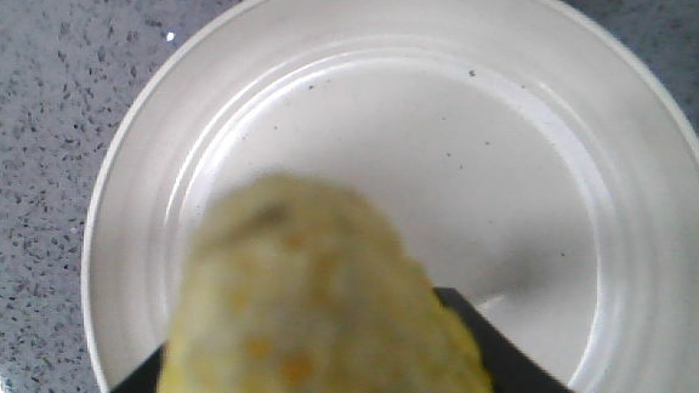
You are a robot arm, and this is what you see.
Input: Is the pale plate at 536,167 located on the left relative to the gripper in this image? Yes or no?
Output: no
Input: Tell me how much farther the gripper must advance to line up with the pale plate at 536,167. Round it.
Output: Approx. 9cm.
